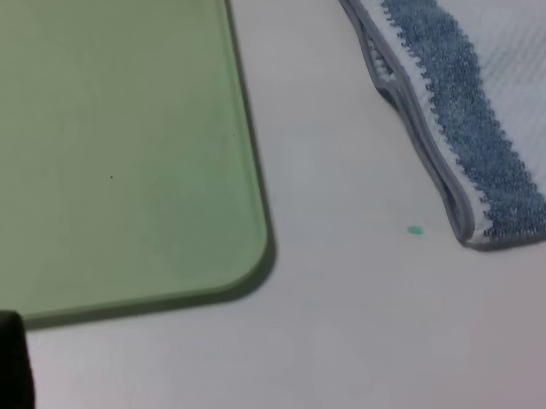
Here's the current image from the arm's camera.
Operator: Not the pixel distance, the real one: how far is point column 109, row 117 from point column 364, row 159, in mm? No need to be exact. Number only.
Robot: 165
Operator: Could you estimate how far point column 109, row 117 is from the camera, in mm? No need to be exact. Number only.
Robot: 449
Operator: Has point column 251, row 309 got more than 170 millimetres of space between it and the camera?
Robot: Yes.
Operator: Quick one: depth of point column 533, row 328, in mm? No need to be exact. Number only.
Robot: 384
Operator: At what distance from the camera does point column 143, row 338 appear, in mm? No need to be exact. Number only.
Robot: 376
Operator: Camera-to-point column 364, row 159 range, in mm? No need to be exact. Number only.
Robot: 441
